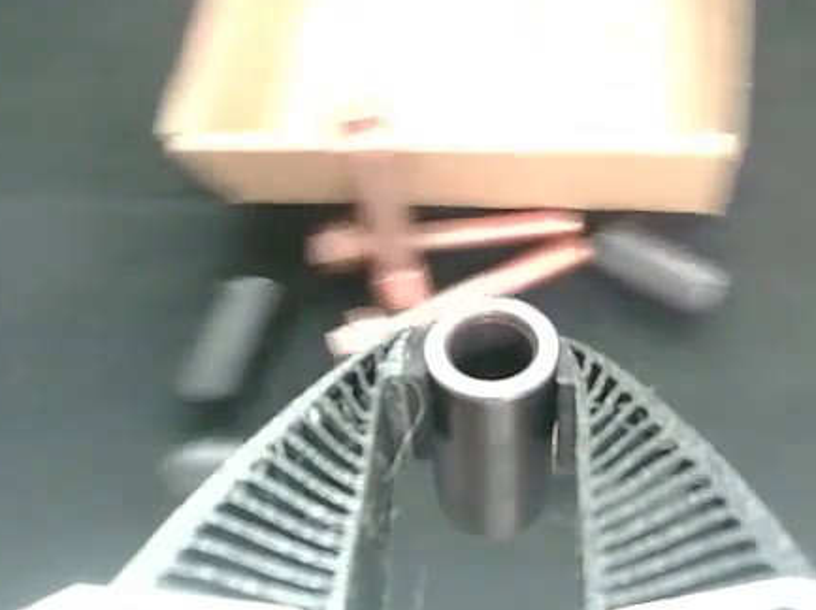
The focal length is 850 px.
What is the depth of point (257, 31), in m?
0.29
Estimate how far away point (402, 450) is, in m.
0.12
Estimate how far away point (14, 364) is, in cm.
26.7
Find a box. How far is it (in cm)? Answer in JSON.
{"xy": [456, 168], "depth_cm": 23.9}
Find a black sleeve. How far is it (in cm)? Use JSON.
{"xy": [492, 432], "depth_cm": 12.1}
